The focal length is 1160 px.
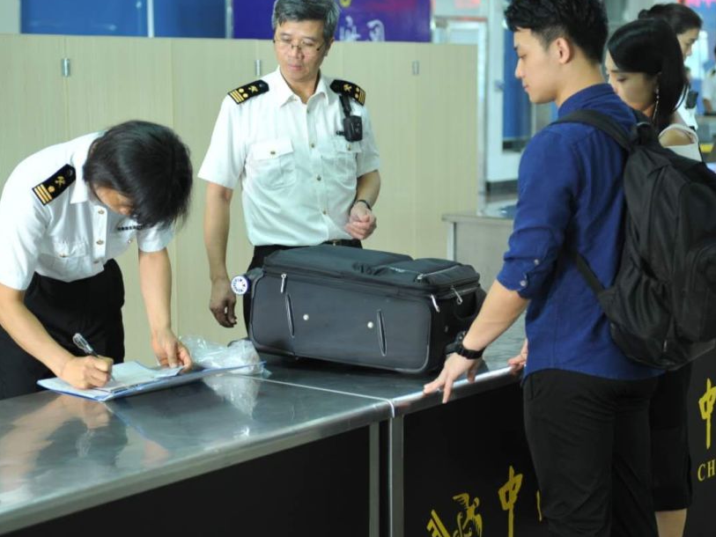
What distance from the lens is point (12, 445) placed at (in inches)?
68.1

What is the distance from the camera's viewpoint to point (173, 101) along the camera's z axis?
16.3 ft

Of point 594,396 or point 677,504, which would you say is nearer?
point 594,396

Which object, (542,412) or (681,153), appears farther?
(681,153)

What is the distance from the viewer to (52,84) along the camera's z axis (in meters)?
4.52

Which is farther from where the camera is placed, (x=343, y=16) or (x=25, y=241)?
(x=343, y=16)

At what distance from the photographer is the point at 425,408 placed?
208 cm

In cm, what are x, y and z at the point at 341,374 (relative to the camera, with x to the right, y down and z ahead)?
(-3, 20, 220)

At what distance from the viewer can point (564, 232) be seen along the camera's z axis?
73.2 inches

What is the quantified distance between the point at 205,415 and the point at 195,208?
10.1 feet

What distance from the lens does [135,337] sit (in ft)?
15.3

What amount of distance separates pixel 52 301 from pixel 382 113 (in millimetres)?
3769

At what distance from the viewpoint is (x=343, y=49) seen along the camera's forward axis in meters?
5.77

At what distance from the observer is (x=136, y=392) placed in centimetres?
202

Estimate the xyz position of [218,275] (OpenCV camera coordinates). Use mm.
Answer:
(-330, 16, 2748)

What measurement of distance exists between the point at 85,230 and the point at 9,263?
0.70ft

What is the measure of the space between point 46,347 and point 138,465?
485 mm

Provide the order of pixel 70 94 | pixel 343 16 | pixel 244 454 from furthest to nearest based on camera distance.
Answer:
1. pixel 343 16
2. pixel 70 94
3. pixel 244 454

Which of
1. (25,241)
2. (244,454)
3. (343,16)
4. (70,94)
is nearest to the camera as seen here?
(244,454)

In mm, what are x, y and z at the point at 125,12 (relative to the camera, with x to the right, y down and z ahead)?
(-1708, -1879, 8473)

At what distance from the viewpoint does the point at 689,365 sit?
223cm

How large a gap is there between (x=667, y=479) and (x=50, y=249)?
1.29m

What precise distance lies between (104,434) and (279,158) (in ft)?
4.07
